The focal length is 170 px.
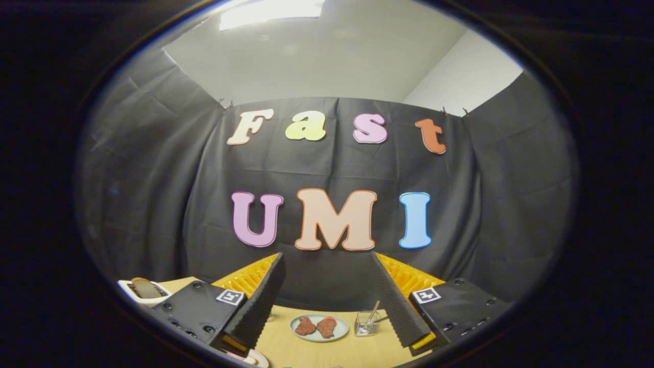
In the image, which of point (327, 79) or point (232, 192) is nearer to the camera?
point (232, 192)

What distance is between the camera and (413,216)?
0.620m

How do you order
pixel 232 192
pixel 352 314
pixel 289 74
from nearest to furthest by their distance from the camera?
pixel 352 314, pixel 232 192, pixel 289 74

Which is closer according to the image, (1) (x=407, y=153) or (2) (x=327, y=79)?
(1) (x=407, y=153)

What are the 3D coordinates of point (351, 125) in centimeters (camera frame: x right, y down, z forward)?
(9.8, -35.4, 74.4)

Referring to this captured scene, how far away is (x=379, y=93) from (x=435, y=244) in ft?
6.767

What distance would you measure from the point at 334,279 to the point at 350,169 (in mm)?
537

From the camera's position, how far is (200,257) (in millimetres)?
620

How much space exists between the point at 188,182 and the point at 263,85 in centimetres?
167.2

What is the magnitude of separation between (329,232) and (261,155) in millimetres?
513

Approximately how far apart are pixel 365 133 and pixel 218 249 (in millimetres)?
971

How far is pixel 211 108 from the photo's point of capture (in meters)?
0.783

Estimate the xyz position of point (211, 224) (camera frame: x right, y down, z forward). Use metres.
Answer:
(-0.611, 0.199, 0.676)

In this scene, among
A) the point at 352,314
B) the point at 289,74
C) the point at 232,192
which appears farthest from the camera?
the point at 289,74

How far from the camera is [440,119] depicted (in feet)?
2.462

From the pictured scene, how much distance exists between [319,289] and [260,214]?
45.2 cm

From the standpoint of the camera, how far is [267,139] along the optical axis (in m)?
0.760

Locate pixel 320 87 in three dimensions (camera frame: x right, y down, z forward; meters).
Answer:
(-0.130, -1.444, 1.681)

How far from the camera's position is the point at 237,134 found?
0.787 metres

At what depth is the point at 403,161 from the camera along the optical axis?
26.75 inches

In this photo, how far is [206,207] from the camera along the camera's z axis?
2.297ft

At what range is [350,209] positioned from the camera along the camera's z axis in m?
0.650

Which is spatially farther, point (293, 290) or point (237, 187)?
point (237, 187)
